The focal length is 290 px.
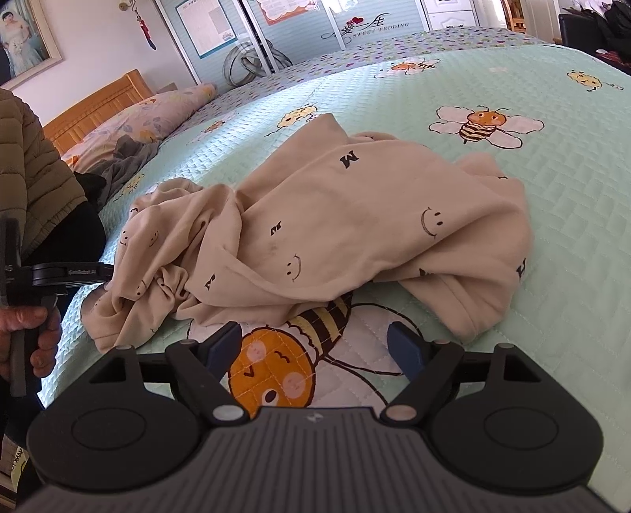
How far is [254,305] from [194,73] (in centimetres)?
291.4

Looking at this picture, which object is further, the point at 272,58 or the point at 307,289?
the point at 272,58

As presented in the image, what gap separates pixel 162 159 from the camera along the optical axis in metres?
0.798

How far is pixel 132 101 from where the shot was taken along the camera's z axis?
59.67 inches

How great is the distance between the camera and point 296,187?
0.635 feet

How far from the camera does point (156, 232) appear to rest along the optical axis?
20.2cm

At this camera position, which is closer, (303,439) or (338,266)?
(303,439)

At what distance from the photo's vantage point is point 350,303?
0.588 ft

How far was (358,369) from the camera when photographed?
146 millimetres

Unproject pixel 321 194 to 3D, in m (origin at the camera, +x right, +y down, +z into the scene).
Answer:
(0.004, -0.038, 0.178)

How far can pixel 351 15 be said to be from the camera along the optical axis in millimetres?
1679

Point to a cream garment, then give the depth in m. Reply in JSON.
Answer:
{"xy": [355, 221], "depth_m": 0.158}

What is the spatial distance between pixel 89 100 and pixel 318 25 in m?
1.759

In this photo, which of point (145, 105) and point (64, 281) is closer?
point (64, 281)

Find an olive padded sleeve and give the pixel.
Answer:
(32, 165)

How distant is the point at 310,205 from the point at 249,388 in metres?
0.118

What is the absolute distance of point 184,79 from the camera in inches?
84.91

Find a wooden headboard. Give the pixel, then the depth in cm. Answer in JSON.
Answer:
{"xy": [99, 102], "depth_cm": 128.1}

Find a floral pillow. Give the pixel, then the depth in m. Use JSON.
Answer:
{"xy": [150, 118], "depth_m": 1.150}

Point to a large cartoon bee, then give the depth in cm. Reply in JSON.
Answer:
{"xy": [276, 371], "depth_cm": 16.3}

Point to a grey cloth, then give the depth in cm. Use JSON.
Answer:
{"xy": [126, 161], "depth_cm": 85.0}

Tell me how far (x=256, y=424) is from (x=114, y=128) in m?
1.496

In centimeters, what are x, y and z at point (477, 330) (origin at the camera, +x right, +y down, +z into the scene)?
(7.7, 3.5, 12.3)
